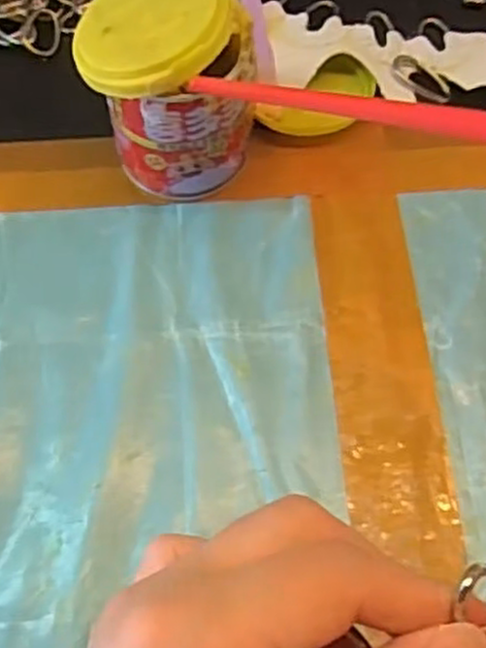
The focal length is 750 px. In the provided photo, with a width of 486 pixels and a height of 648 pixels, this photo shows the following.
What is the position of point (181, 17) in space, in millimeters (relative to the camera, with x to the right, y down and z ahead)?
(-24, -119, 289)

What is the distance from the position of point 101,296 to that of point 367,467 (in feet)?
0.45

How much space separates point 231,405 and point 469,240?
13.2 centimetres

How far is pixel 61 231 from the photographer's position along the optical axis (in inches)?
13.59

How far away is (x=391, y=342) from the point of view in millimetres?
322

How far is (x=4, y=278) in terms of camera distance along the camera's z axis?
1.101 feet

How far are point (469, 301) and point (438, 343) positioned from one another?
25 mm

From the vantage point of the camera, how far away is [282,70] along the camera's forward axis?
36.7 cm

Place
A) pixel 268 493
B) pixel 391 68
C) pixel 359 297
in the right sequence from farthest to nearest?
1. pixel 391 68
2. pixel 359 297
3. pixel 268 493

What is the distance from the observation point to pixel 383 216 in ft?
1.14

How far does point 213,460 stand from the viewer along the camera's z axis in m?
0.30

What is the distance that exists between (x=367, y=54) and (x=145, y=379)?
19.5 cm

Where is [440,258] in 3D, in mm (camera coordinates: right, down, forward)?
(88, -29, 338)

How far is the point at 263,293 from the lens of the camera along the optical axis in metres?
0.33

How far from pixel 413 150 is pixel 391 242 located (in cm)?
5.2

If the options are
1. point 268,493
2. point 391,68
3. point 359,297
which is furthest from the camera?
point 391,68

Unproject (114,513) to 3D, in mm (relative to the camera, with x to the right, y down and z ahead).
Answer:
(-50, 75, 292)

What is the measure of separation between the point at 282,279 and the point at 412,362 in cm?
6.6

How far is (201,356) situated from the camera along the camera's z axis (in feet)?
1.05

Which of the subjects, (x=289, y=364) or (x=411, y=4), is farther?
(x=411, y=4)

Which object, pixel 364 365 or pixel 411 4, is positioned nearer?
pixel 364 365

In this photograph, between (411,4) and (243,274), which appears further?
(411,4)

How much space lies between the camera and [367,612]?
0.16 meters
